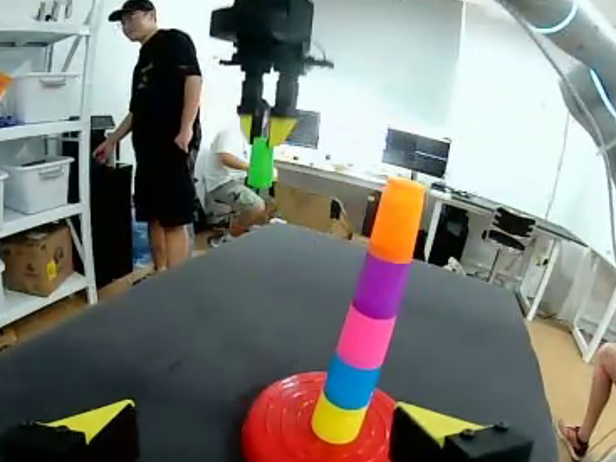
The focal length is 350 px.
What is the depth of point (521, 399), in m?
0.39
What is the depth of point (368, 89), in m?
2.83
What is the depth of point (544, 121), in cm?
208.6
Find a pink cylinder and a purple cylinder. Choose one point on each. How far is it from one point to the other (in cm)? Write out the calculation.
Pink cylinder: at (365, 336), depth ≈ 24.9 cm
Purple cylinder: at (378, 291), depth ≈ 23.6 cm
Gap in the image plane ≈ 3.4 cm
Depth gap = 24.9 - 23.6 = 1.3 cm
Distance = √(gap in the image plane² + depth gap²) = √(3.4² + 1.3²) = 3.6 cm
